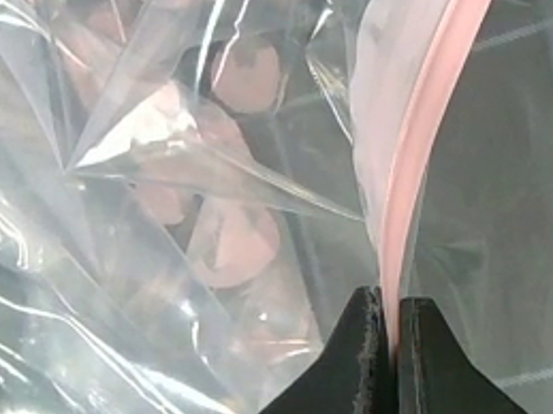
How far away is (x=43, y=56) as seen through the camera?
29.1 centimetres

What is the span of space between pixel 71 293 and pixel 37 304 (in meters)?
0.014

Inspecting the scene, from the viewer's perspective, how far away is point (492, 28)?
0.848 feet

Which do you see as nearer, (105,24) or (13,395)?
(105,24)

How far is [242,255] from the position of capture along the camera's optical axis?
0.280m

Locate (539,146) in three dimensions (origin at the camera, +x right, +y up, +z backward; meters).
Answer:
(0.083, 0.019, -0.256)

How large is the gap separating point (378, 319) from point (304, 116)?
14.8 cm

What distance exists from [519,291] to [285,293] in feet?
0.251

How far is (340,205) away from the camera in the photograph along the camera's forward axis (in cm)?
26.8

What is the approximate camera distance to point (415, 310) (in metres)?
0.132

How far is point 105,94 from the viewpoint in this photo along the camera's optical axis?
286mm

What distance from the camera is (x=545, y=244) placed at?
259 millimetres

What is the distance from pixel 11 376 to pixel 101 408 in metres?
0.036

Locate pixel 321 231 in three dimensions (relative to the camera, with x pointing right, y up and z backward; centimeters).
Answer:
(1.5, -0.8, -27.1)

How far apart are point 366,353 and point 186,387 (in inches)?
7.39

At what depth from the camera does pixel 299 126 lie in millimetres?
270

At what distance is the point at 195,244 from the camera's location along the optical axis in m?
0.284

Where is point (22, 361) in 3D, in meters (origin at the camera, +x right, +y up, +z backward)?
(-0.088, -0.055, -0.312)

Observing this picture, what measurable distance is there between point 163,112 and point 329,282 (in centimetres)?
7.7
